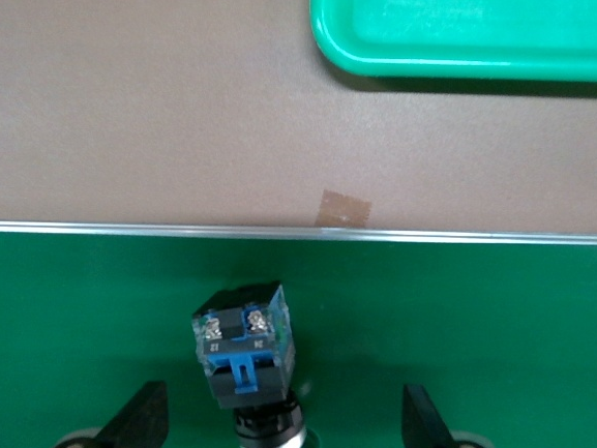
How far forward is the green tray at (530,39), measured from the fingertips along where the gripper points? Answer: 2.7 in
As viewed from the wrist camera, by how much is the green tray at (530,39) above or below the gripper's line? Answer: up by 6.5 in
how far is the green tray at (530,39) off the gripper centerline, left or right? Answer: right by 5.0 in
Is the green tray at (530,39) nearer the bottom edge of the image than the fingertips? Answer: no
